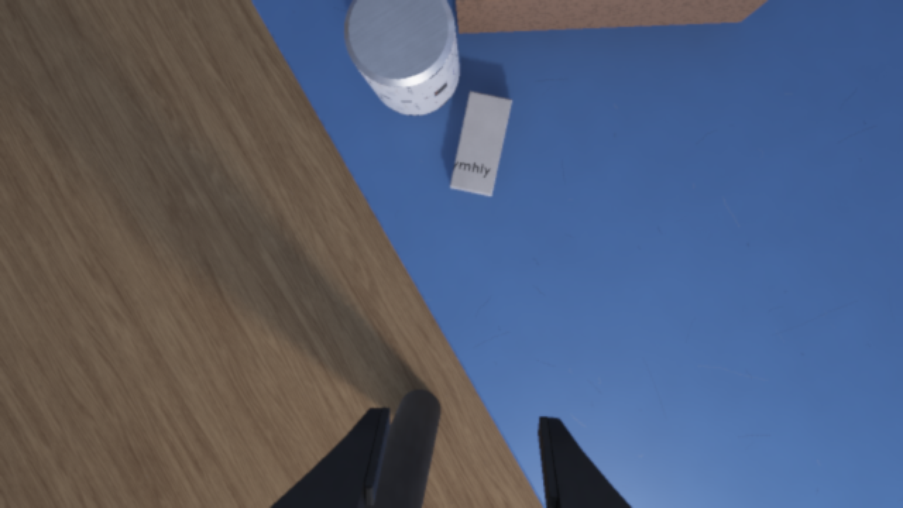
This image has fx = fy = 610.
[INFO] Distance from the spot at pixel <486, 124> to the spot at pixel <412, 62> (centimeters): 10.6cm
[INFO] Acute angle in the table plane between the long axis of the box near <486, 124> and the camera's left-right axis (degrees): 78°
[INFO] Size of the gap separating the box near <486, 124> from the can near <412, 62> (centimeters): 1.3cm
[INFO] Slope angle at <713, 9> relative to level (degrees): 90°
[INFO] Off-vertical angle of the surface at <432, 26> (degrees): 90°
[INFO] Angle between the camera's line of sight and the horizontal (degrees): 87°
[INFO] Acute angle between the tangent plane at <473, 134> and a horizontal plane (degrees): 0°
